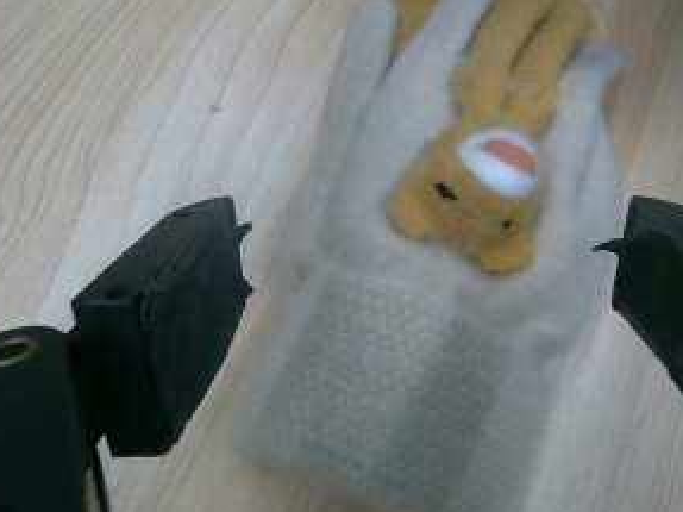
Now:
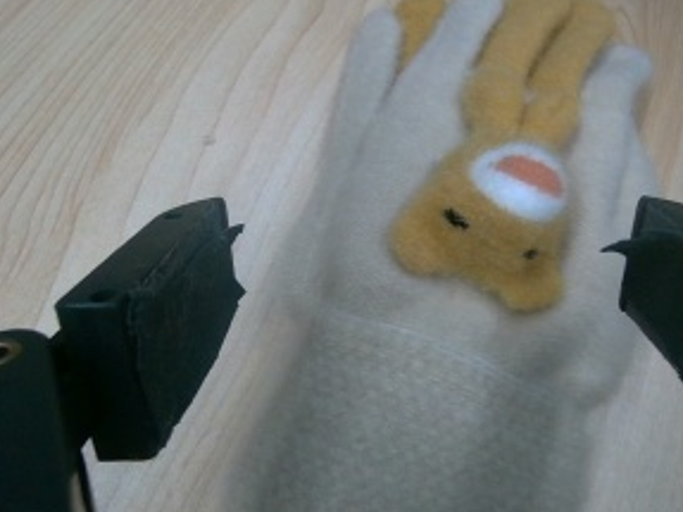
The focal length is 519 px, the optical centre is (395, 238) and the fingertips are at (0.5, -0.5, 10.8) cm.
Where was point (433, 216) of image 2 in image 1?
[426, 188]
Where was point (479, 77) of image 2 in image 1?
[468, 64]
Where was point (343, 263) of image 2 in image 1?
[346, 225]
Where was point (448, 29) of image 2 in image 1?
[441, 16]
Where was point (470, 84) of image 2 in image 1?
[460, 70]
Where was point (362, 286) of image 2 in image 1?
[363, 246]
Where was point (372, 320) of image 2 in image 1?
[371, 275]
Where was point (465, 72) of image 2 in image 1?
[456, 59]
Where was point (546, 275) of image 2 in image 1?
[519, 242]
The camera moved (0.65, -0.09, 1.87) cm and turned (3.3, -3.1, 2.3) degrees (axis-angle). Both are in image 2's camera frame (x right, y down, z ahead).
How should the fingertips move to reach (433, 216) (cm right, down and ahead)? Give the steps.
In image 1: (426, 188)
Lens distortion: small
Without the rotation = (426, 188) rotated by (-3.3, 3.1, -2.3) degrees = (453, 216)
Parallax in x = 453 - 433 = 20 px
Pixels from centre = 453 - 395 = 58 px
Depth = (focal length · move right - pixels from centre · move ahead) / parallax = (519 · 0.65 - 58 · 1.87) / 20 = (337.35 - 108.46) / 20 = 228.89 / 20 = 11.4 cm
Right of the camera = (x - centre x) · depth / focal length = (433 - 395) · 11.4 / 519 = 0.8 cm
Down from the camera = (y - centre y) · depth / focal length = (216 - 238) · 11.4 / 519 = -0.5 cm
From the fingertips = (right, down, depth) - fingertips = (0.8, -0.5, 11.4) - (0.5, -0.5, 10.8) = (0.3, 0.0, 0.6) cm
Would the fingertips close on that exact spot? maybe
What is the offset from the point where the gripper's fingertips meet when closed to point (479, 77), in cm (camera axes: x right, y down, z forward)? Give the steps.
In image 1: (468, 64)
Lens distortion: small
Without the rotation = (468, 64) rotated by (-3.3, 3.1, -2.3) degrees = (489, 92)
Parallax in y = 92 - 77 = 15 px
Pixels from centre = 92 - 238 = -146 px
Depth = (focal length · move down - pixels from centre · move ahead) / parallax = (519 · (-0.09) - (-146) · 1.87) / 15 = (-46.71 - (-273.02)) / 15 = 226.31 / 15 = 15.1 cm
Right of the camera = (x - centre x) · depth / focal length = (479 - 395) · 15.1 / 519 = 2.4 cm
Down from the camera = (y - centre y) · depth / focal length = (77 - 238) · 15.1 / 519 = -4.7 cm
From the fingertips = (right, down, depth) - fingertips = (2.4, -4.7, 15.1) - (0.5, -0.5, 10.8) = (1.9, -4.2, 4.3) cm
Would the fingertips close on that exact spot? no
